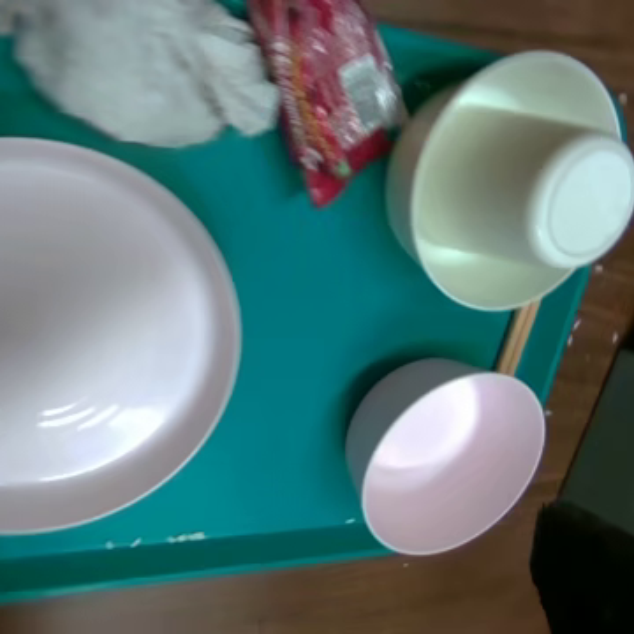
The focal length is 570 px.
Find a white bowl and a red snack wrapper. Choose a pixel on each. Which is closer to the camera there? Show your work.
White bowl: at (446, 434), depth ≈ 37.3 cm
Red snack wrapper: at (317, 34), depth ≈ 23.8 cm
Comparison: 23.8 < 37.3
Answer: red snack wrapper
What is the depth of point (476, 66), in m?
0.287
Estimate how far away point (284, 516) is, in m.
0.361
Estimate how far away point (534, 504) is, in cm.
43.8
